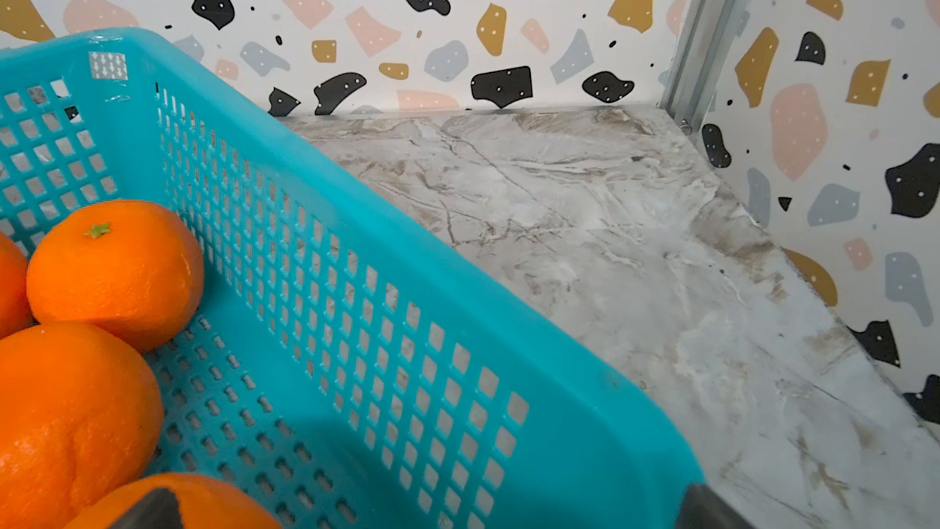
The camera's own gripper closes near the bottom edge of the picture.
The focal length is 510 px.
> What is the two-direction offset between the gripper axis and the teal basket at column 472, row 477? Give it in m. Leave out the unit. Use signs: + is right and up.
[+0.013, -0.048]
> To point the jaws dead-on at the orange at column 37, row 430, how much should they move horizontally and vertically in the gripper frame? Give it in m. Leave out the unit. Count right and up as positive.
[-0.126, -0.039]
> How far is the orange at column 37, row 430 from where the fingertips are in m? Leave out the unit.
0.142
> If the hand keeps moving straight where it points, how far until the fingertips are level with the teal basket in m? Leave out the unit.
0.046
